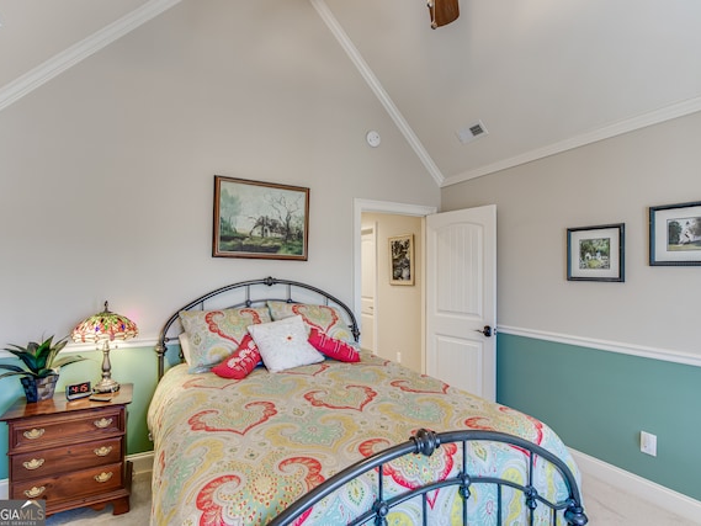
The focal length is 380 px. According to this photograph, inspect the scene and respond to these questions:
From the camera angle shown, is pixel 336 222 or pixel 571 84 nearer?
pixel 571 84

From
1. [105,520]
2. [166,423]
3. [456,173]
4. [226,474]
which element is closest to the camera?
[226,474]

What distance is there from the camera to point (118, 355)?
2.67 meters

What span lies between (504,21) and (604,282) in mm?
1936

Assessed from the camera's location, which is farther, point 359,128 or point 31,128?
point 359,128

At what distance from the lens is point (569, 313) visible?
2.86m

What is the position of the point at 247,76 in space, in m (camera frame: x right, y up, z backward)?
(-0.85, 1.54, -3.15)

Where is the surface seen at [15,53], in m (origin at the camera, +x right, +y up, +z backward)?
(-1.90, 1.19, -2.20)

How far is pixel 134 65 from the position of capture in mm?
2765

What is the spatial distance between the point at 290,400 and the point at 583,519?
50.2 inches

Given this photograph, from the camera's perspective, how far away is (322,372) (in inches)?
92.1

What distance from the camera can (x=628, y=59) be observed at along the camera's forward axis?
2.26 m

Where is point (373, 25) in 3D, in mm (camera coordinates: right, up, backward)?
(204, 2035, -3230)

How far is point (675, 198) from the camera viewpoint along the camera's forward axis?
89.2 inches

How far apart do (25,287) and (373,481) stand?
2547mm

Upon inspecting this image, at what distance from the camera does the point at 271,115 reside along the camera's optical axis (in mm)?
3246

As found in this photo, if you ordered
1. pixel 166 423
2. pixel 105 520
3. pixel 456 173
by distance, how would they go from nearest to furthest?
1. pixel 166 423
2. pixel 105 520
3. pixel 456 173

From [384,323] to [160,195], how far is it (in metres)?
3.33

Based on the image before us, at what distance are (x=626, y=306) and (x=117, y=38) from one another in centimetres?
397

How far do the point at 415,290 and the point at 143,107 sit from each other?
325cm

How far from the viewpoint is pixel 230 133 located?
3080 millimetres

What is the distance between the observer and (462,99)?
322 cm
